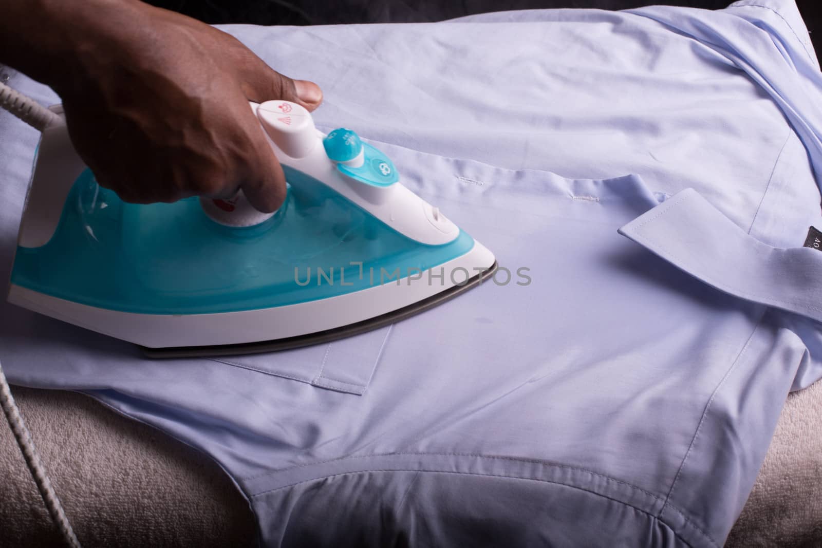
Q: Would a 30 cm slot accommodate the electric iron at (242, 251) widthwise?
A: Yes.
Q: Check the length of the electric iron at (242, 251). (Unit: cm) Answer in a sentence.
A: I'd guess 25.7 cm.
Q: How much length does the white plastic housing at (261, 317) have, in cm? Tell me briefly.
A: Roughly 26.3 cm.
